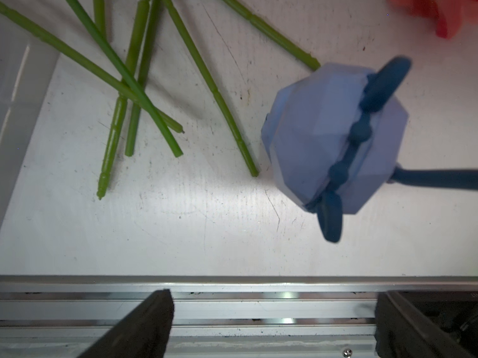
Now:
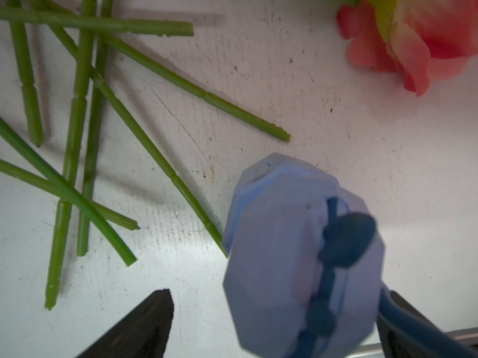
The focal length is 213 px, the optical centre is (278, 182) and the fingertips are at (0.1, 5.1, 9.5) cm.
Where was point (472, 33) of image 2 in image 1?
out of view
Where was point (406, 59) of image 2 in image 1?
out of view
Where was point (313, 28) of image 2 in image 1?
out of view
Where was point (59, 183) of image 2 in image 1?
[125, 78]
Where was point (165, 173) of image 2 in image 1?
[209, 88]
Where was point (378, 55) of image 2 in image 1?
out of view
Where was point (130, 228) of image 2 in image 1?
[176, 130]
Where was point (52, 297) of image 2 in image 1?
[103, 187]
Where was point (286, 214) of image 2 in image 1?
[337, 76]
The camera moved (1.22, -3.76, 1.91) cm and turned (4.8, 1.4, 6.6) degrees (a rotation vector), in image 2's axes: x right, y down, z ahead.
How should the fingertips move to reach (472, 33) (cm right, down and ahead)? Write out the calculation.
Same point in image 1: out of view, so can't triangulate
Depth ≈ 9.8 cm
Right of the camera ≈ 9.0 cm
Down from the camera ≈ -6.4 cm
Offset = (right, down, depth) - fingertips = (9.0, -6.4, 9.8) - (0.1, 5.1, 9.5) = (8.9, -11.5, 0.3) cm
Between the fingers? no
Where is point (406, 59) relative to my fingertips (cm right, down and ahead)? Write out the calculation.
Same point in image 1: out of view, so can't triangulate
Depth ≈ 11.3 cm
Right of the camera ≈ 6.8 cm
Down from the camera ≈ -6.1 cm
Offset = (right, down, depth) - fingertips = (6.8, -6.1, 11.3) - (0.1, 5.1, 9.5) = (6.7, -11.2, 1.8) cm
Between the fingers? no
